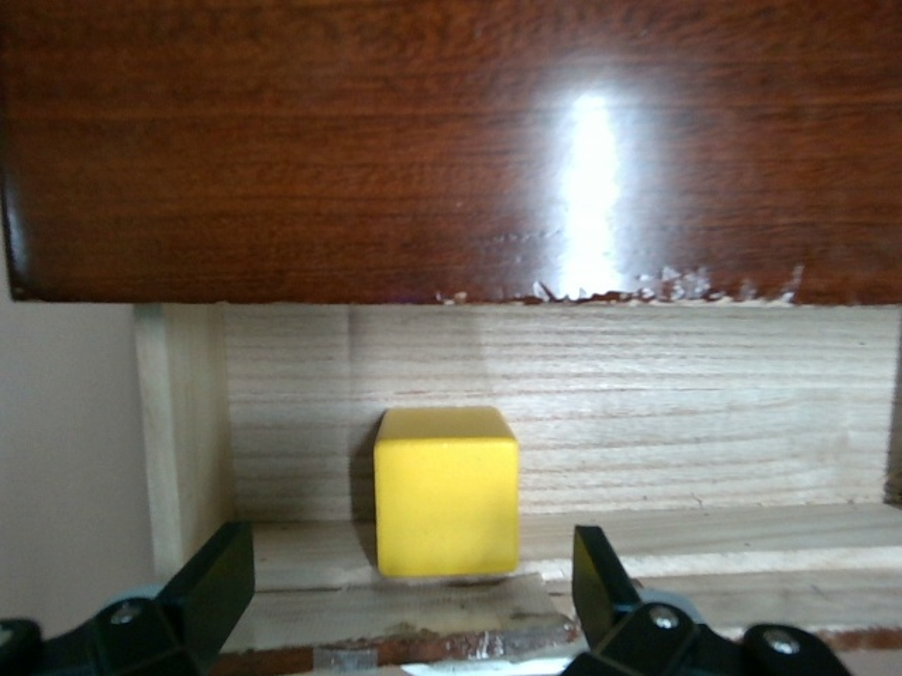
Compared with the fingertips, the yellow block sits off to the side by 0.8 cm to the right.
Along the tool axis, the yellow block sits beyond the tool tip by 1.9 cm.
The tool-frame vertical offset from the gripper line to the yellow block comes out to 1.7 cm up.
